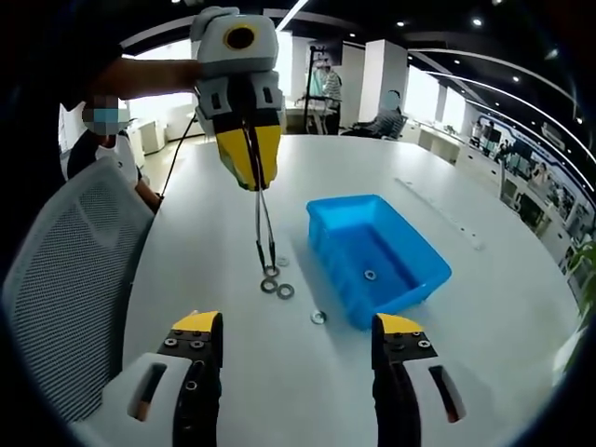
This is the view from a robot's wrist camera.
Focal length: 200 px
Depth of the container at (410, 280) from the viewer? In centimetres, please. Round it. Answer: 22
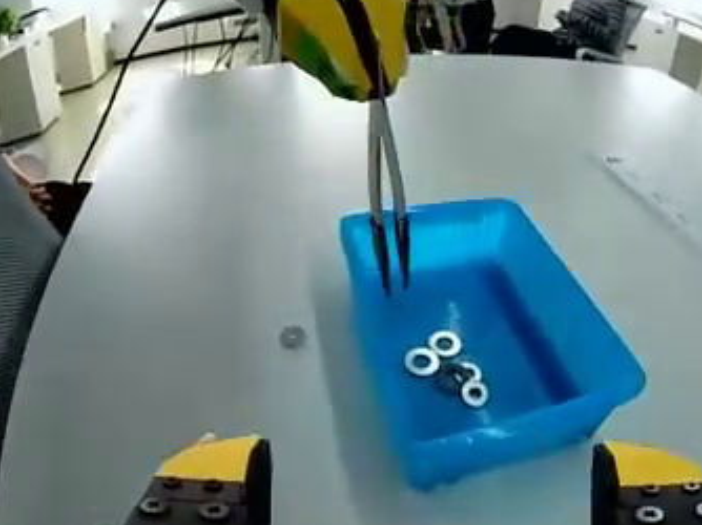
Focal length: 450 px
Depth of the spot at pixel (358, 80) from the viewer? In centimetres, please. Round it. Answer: 14
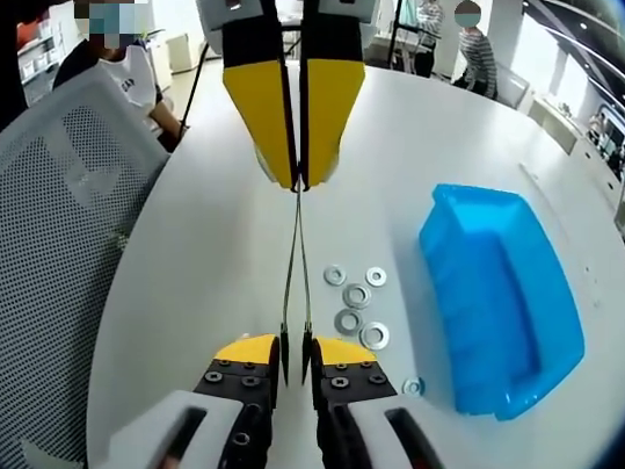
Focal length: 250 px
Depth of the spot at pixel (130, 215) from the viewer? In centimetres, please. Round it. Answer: 21
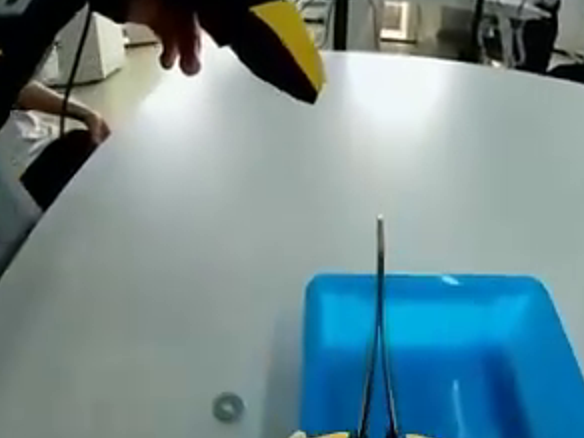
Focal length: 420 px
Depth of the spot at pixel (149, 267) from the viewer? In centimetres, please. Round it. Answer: 29
